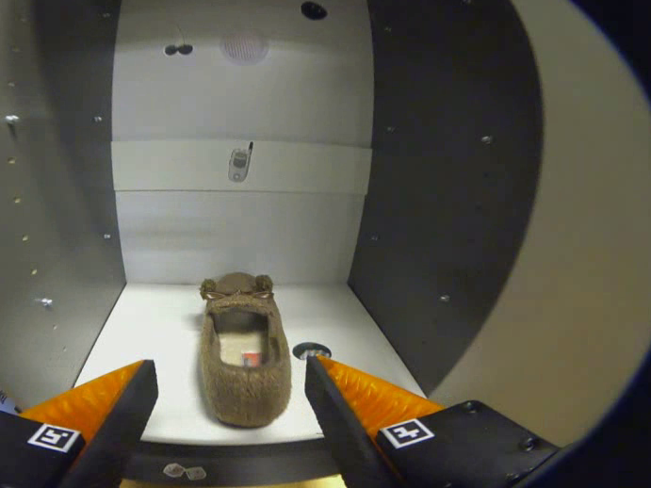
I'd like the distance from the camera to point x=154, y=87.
11.4 inches
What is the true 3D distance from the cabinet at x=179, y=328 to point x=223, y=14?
17.9 inches
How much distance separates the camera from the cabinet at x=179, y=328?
12.0 inches
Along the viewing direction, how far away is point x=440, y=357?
10.1 inches
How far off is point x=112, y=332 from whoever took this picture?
10.5 inches
